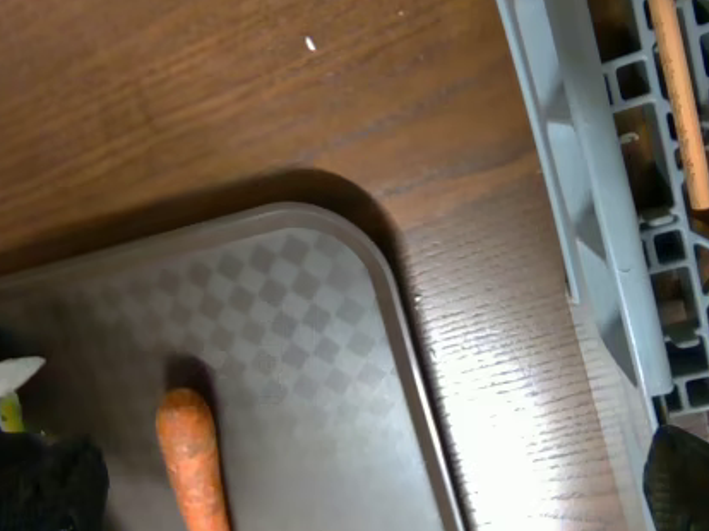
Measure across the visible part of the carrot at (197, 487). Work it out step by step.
Real size ~ 2.5 cm
Edge pixels: (175, 493), (222, 481)
Size in the image = sqrt((222 - 175)**2 + (493 - 481)**2) = 49 px
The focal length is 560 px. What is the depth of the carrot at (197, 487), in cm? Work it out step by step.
Depth = focal length * real size / size in the image = 560 * 2.5 / 49 = 28.6 cm
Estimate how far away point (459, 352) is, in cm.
27.0
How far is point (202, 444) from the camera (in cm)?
28.5
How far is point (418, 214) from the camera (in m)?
0.254
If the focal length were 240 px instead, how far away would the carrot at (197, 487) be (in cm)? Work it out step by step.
Depth = focal length * real size / size in the image = 240 * 2.5 / 49 = 12.2 cm
